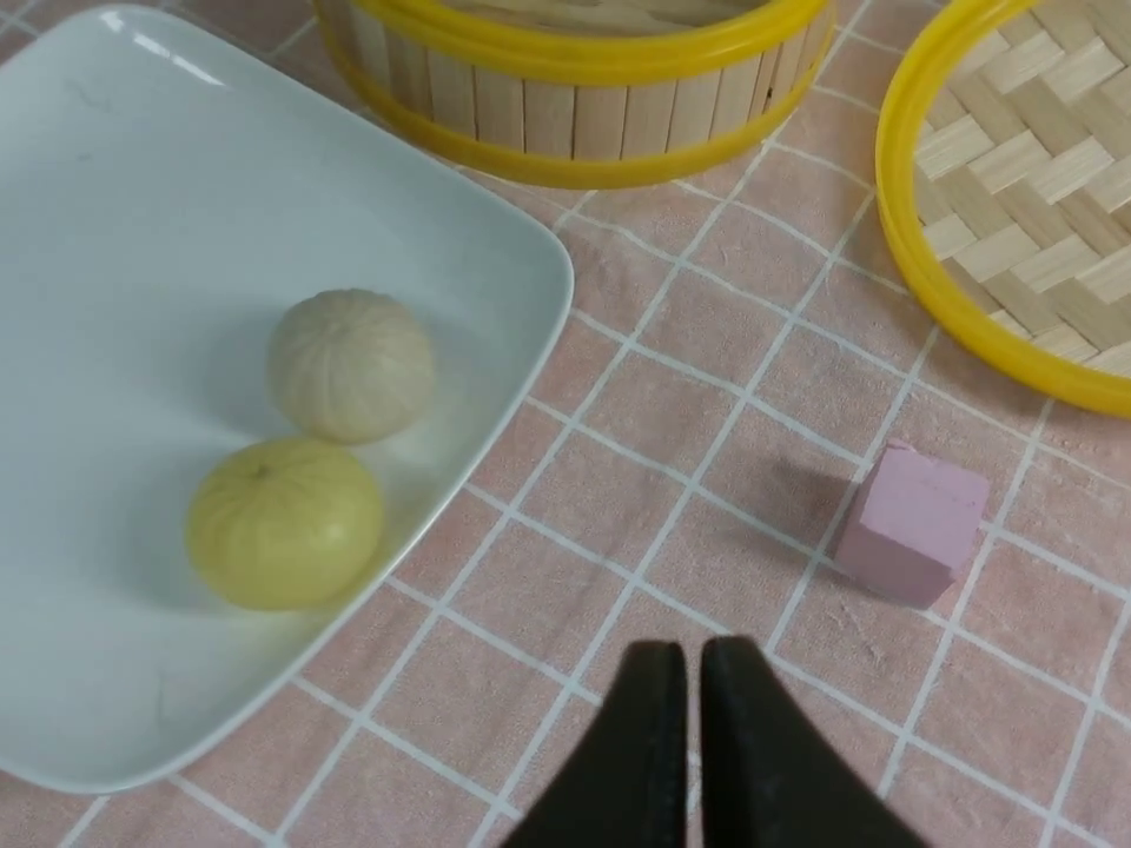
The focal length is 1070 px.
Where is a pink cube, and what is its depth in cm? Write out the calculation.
Location: (918, 508)
Edge pixels: (885, 596), (941, 462)
Span in pixels = sqrt((941 - 885)**2 + (596 - 462)**2) = 145 px
Real span ~ 4.7 cm
Depth = focal length * real span / span in pixels = 1070 * 4.7 / 145 = 34.7 cm
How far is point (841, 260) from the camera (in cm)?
41.4
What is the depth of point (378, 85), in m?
0.406
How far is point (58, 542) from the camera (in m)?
0.329
